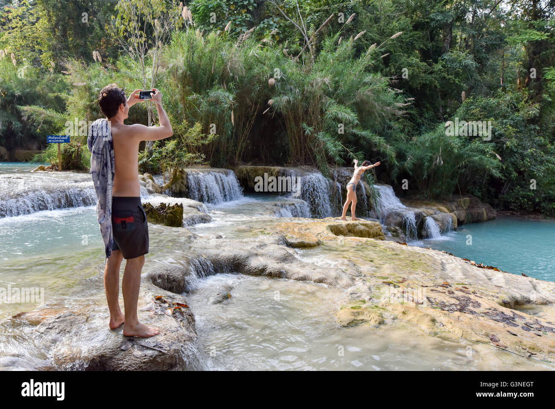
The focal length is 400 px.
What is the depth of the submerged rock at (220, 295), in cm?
396.9
